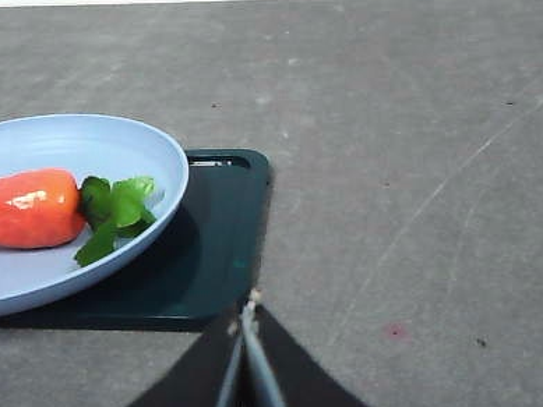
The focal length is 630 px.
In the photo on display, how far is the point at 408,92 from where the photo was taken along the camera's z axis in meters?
0.506

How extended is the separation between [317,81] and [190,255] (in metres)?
0.252

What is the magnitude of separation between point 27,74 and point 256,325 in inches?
21.39

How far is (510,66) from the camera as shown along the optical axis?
0.538m

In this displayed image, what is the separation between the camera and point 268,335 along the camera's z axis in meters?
0.112

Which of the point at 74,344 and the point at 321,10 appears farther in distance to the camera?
the point at 321,10

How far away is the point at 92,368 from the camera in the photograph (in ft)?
0.924

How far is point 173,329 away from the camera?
30.0 centimetres

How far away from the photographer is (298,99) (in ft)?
1.667

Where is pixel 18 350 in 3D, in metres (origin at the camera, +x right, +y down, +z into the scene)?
(-0.119, 0.069, 0.292)

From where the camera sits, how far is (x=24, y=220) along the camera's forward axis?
1.046 feet

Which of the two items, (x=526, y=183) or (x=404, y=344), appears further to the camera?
(x=526, y=183)

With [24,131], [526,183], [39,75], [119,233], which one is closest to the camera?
[119,233]

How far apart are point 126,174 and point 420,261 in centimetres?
18.5

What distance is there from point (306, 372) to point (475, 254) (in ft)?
0.843

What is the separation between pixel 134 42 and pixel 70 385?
1.482 ft

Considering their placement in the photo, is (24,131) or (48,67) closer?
(24,131)

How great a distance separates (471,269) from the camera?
32.5 cm

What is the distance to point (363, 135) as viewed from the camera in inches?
17.70

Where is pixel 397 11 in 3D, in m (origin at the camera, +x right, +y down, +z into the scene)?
(0.135, -0.206, 0.682)

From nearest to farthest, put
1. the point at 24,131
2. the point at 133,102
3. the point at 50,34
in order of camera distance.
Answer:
the point at 24,131 < the point at 133,102 < the point at 50,34

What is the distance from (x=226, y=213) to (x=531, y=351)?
17.5 centimetres

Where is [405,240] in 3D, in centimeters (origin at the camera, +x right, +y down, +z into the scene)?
(7.3, 2.0, 34.8)
